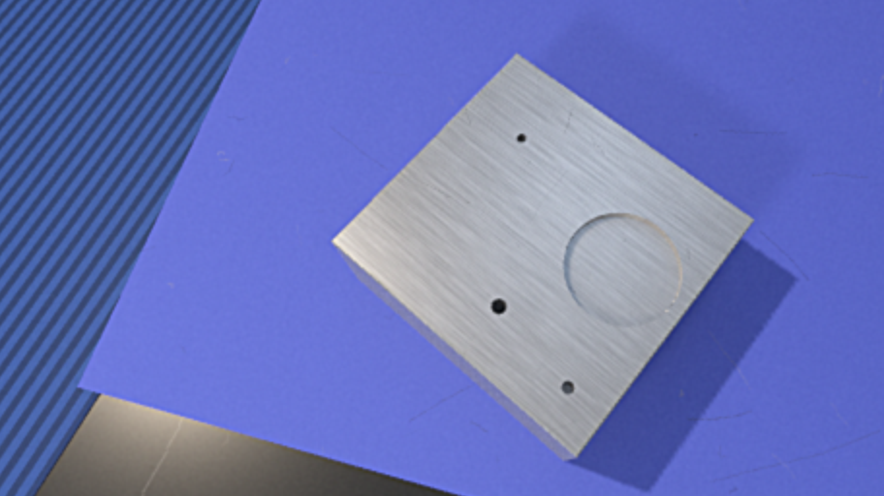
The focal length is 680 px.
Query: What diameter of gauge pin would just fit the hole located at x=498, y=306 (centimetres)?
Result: 0.6
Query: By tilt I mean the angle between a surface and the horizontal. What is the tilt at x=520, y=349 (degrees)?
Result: 0
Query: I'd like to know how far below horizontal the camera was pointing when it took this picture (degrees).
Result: 71
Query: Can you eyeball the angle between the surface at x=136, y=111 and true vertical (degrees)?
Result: 90
